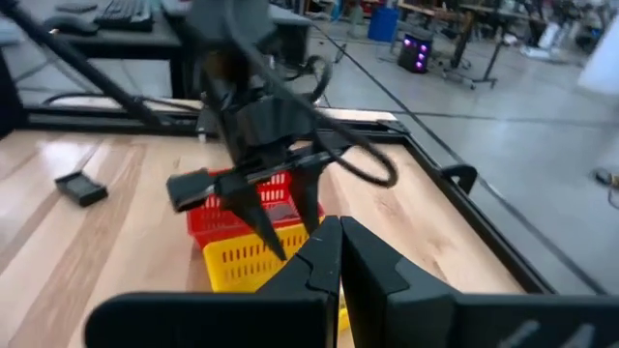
Please tell me the depth of the surface at column 37, row 165 as seen from the camera.
46.0cm

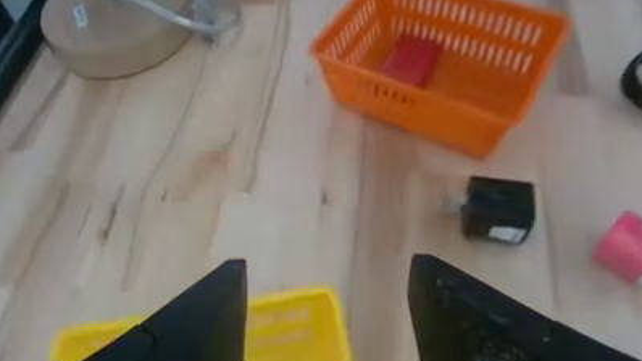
Please tell me the depth of the surface at column 57, row 221 as seen from the camera.
37.6cm

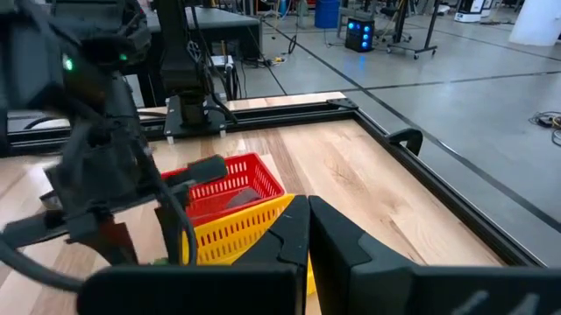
Please tell me the depth of the surface at column 521, row 54 as seen from the camera.
469.6cm

